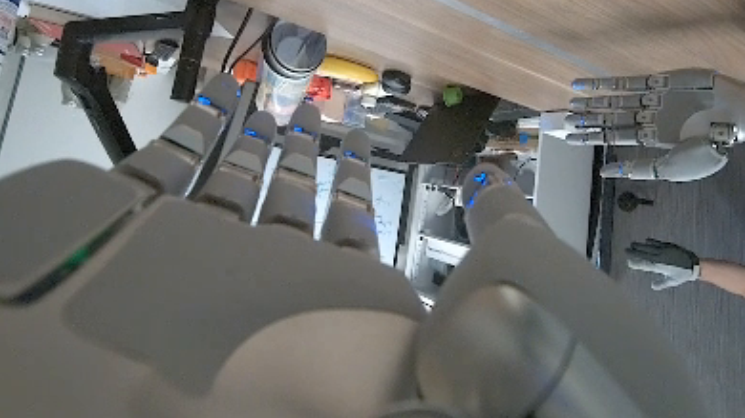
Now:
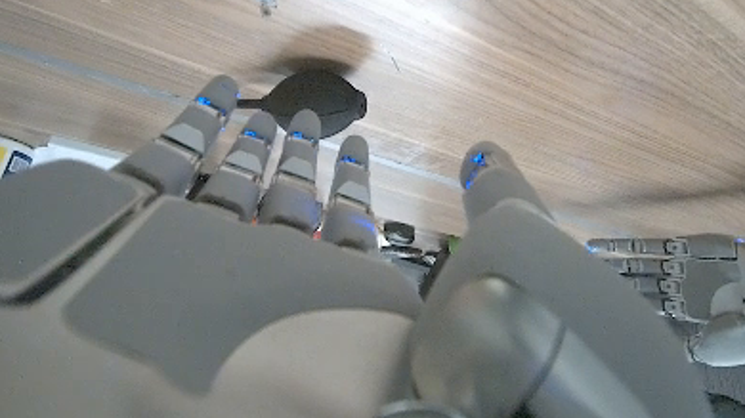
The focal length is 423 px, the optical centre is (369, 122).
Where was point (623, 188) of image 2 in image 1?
[628, 15]
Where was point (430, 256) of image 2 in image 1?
[423, 110]
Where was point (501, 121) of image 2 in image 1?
out of view
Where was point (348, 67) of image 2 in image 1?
out of view
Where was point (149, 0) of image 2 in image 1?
out of view
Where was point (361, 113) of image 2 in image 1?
out of view
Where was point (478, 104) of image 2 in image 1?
out of view
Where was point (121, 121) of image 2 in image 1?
out of view
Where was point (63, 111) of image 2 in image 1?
out of view
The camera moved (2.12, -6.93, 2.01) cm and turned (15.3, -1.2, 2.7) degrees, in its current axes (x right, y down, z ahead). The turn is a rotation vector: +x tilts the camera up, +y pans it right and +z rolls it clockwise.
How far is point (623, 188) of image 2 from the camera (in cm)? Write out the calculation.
In image 1: (628, 15)
Lens distortion: small, but non-square pixels can throw off triangulation
Estimated depth ≈ 50.6 cm
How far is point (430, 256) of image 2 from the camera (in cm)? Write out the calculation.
In image 1: (423, 110)
Lens distortion: small, but non-square pixels can throw off triangulation
Estimated depth ≈ 130.4 cm
